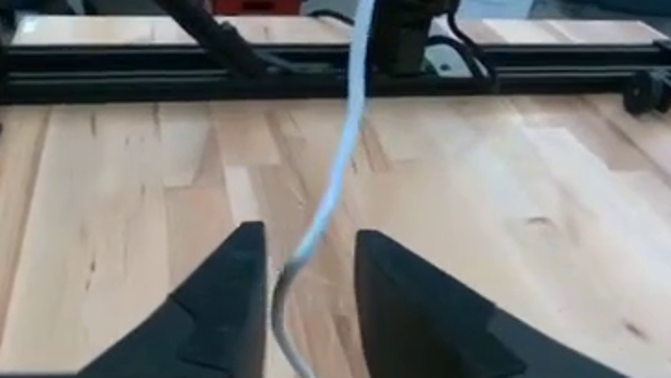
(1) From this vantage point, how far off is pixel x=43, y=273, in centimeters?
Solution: Approximately 32.5cm
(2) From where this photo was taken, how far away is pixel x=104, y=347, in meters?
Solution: Approximately 0.297m
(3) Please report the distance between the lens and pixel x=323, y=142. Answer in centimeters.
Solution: Approximately 47.4cm
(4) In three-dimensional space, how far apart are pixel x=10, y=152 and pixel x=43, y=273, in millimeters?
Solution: Approximately 130mm
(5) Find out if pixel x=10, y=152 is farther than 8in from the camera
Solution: Yes
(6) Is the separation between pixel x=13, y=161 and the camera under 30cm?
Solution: No
